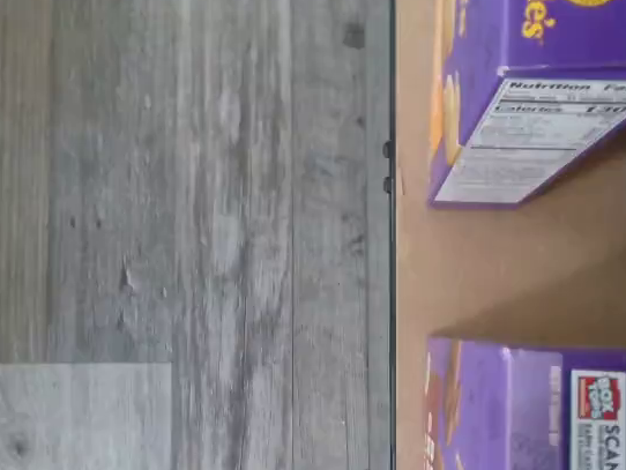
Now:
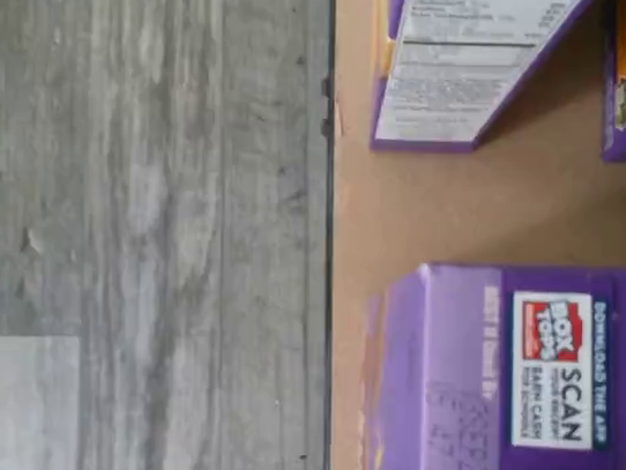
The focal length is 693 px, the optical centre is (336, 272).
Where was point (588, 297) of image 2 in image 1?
[624, 374]
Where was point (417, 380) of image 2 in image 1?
[501, 430]
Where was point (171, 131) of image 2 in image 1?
[248, 183]
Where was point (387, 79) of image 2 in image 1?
[452, 166]
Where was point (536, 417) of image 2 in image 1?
[587, 459]
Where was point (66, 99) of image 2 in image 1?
[157, 157]
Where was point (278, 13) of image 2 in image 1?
[341, 79]
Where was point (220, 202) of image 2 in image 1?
[290, 246]
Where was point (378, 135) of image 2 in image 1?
[437, 198]
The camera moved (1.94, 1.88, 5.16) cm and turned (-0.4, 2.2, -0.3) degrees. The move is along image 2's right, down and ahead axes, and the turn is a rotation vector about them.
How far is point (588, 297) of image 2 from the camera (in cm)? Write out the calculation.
Same point in image 1: (624, 374)
Lens distortion: small
With the camera's turn undone = (624, 374) rotated by (0.4, -2.2, 0.3) degrees = (592, 369)
Disparity in y = 369 - 297 = 72 px
Pixels from centre = 369 - 272 = 97 px
Depth = (focal length * move down - pixels from centre * move ahead) / disparity = (693 * 1.88 - 97 * 5.16) / 72 = (1302.84 - 500.52) / 72 = 802.32 / 72 = 11.1 cm
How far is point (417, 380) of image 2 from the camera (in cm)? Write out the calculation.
Same point in image 1: (501, 430)
Lens distortion: small
With the camera's turn undone = (501, 430) rotated by (0.4, -2.2, 0.3) degrees = (472, 424)
Disparity in x = 472 - 417 = 55 px
Pixels from centre = 472 - 336 = 136 px
Depth = (focal length * move right - pixels from centre * move ahead) / disparity = (693 * 1.94 - 136 * 5.16) / 55 = (1344.42 - 701.76) / 55 = 642.66 / 55 = 11.7 cm
